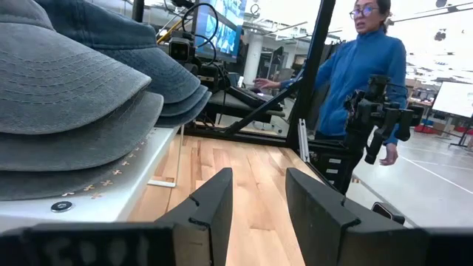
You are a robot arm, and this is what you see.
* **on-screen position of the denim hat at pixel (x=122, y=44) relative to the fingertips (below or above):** above
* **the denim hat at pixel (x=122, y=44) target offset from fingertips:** 0.162 meters left, then 0.061 meters up, then 0.234 meters forward
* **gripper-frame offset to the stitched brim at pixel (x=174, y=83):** 0.098 meters left, then 0.010 meters up, then 0.233 meters forward
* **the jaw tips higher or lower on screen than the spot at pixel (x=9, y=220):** higher
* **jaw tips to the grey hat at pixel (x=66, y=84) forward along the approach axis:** 0.060 meters
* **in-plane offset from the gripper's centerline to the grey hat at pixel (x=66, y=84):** 0.123 meters left, then 0.034 meters up
